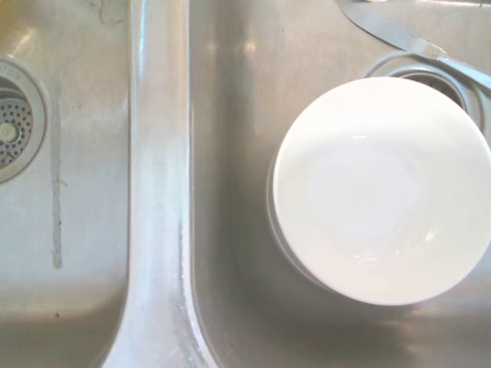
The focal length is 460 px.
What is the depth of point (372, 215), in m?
0.320
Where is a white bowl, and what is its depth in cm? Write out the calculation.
Position in the image: (380, 191)
Edge pixels: (379, 77), (379, 304)
Size in the image = 304 − 77 = 227 px
Physical size ≈ 14.8 cm
Depth = focal length × physical size / size in the image = 460 × 14.8 / 227 = 30.0 cm
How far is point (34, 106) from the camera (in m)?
0.409
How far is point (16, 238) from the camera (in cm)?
40.2
